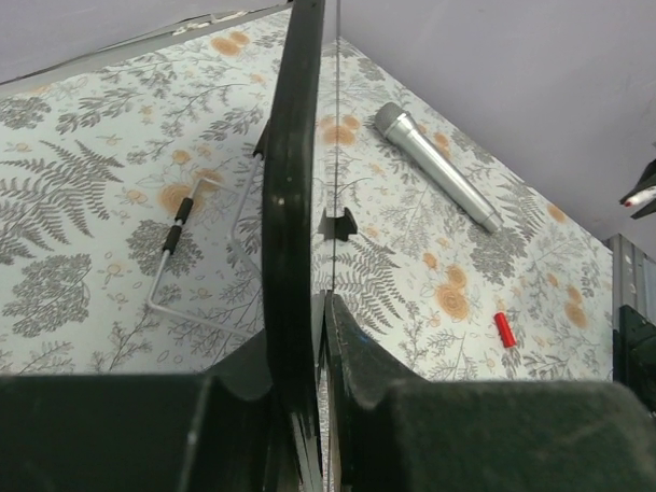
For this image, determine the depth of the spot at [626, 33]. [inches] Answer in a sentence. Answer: The depth is 24.5 inches.
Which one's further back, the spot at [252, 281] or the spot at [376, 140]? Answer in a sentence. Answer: The spot at [376, 140] is deeper.
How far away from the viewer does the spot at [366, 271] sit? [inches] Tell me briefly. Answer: Estimated at 17.9 inches.
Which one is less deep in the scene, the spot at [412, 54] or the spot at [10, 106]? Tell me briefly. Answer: Looks like the spot at [10, 106].
